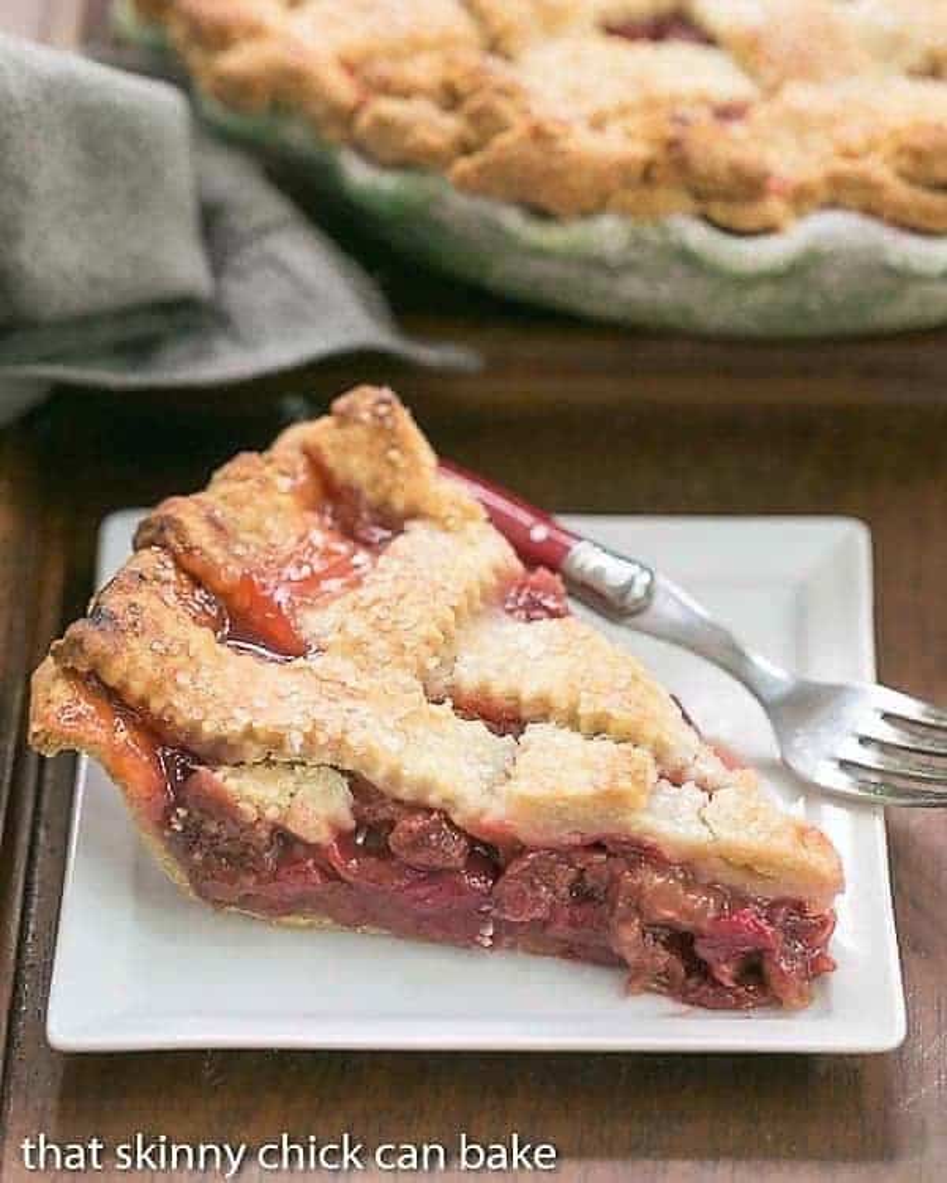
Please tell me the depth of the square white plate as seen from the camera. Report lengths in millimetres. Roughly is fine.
587
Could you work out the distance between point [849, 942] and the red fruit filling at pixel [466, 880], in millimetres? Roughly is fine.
70
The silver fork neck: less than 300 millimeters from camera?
no
